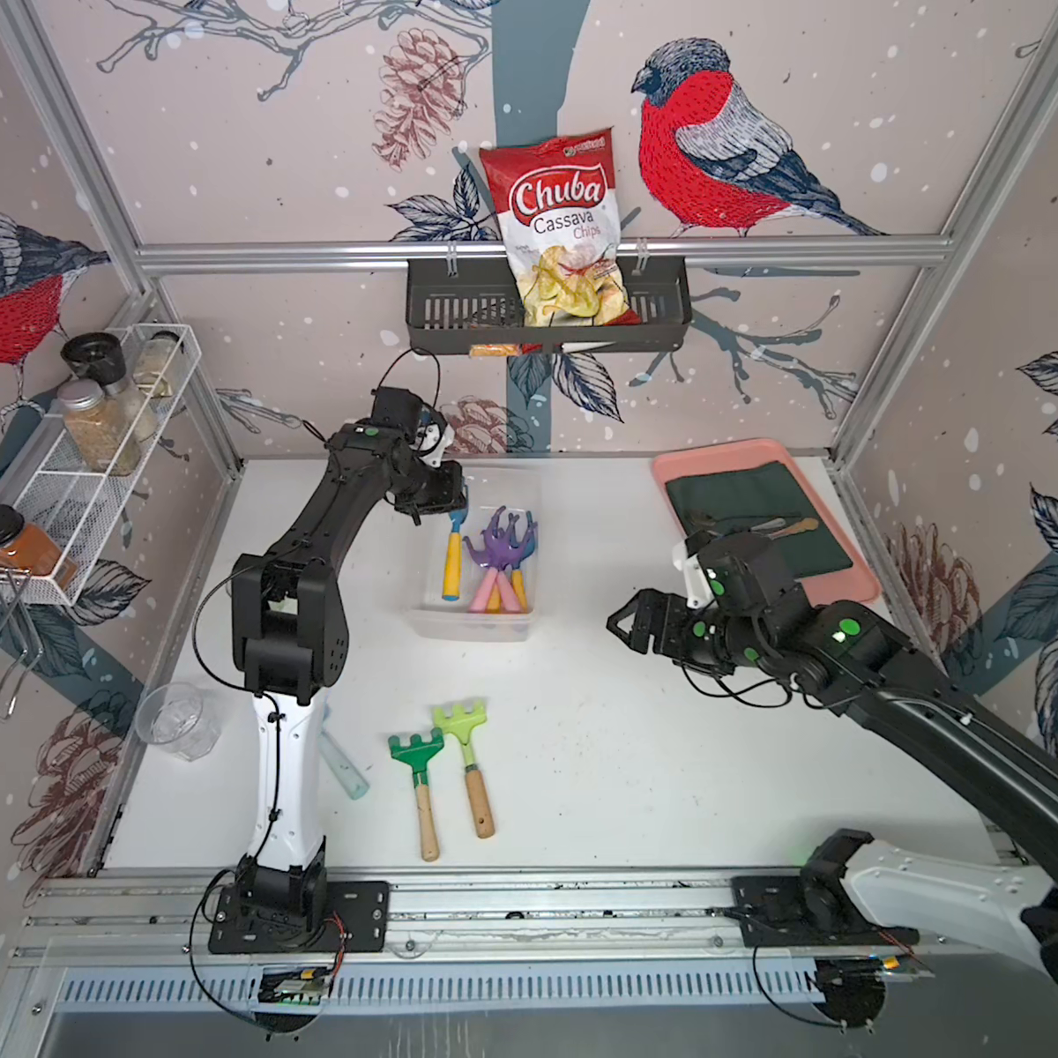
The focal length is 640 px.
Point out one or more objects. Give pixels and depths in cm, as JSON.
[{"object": "lime green rake wooden handle", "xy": [463, 722], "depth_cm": 90.3}, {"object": "blue fork yellow handle", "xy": [520, 555], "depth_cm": 104.9}, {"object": "beige spice jar silver lid", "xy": [103, 424], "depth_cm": 73.0}, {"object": "dark green rake wooden handle", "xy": [418, 754], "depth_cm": 86.9}, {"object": "white wire shelf", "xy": [107, 431], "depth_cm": 73.5}, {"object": "clear glass cup", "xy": [179, 718], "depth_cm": 89.5}]
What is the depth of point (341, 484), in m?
0.673
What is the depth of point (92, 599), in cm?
88.3
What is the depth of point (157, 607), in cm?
103.0
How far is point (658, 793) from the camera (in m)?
0.837
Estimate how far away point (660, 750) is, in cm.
87.6
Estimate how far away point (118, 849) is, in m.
0.813
